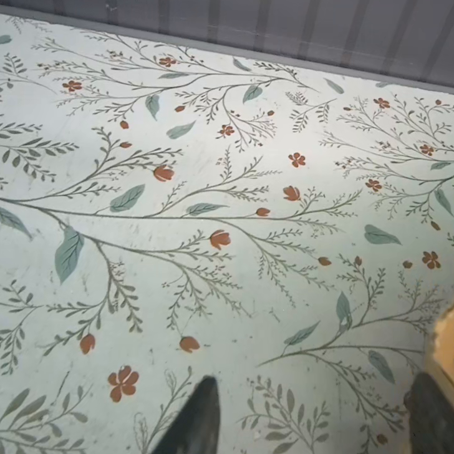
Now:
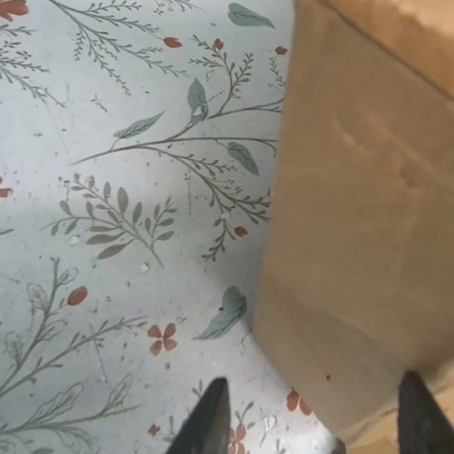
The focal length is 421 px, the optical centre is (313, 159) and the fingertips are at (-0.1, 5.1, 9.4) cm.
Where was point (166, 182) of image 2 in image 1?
[321, 386]
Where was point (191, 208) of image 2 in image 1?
[341, 413]
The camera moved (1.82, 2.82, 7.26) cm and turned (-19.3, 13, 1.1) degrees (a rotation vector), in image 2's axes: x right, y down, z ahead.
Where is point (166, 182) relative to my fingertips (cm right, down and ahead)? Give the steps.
In image 1: (321, 386)
Lens distortion: small
Without the rotation = (321, 386) rotated by (19.3, -13, -1.1) degrees = (231, 229)
Disparity in x = 231 - 166 = 65 px
Pixels from centre = 231 - 313 = -82 px
Depth = (focal length * move right - pixels from centre * move ahead) / disparity = (421 * 1.82 - (-82) * 7.26) / 65 = (766.22 - (-595.32)) / 65 = 1361.54 / 65 = 20.9 cm
Right of the camera = (x - centre x) * depth / focal length = (166 - 313) * 20.9 / 421 = -7.3 cm
Down from the camera = (y - centre y) * depth / focal length = (182 - 159) * 20.9 / 421 = 1.1 cm
Offset = (right, down, depth) - fingertips = (-7.3, 1.1, 20.9) - (-0.1, 5.1, 9.4) = (-7.2, -4.0, 11.5) cm
Between the fingers? no
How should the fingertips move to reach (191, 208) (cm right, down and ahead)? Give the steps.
In image 1: (341, 413)
Lens distortion: small
Without the rotation = (341, 413) rotated by (19.3, -13, -1.1) degrees = (250, 248)
Disparity in x = 250 - 191 = 59 px
Pixels from centre = 250 - 313 = -63 px
Depth = (focal length * move right - pixels from centre * move ahead) / disparity = (421 * 1.82 - (-63) * 7.26) / 59 = (766.22 - (-457.38)) / 59 = 1223.6 / 59 = 20.7 cm
Right of the camera = (x - centre x) * depth / focal length = (191 - 313) * 20.7 / 421 = -6.0 cm
Down from the camera = (y - centre y) * depth / focal length = (208 - 159) * 20.7 / 421 = 2.4 cm
Offset = (right, down, depth) - fingertips = (-6.0, 2.4, 20.7) - (-0.1, 5.1, 9.4) = (-5.9, -2.7, 11.3) cm
Between the fingers? no
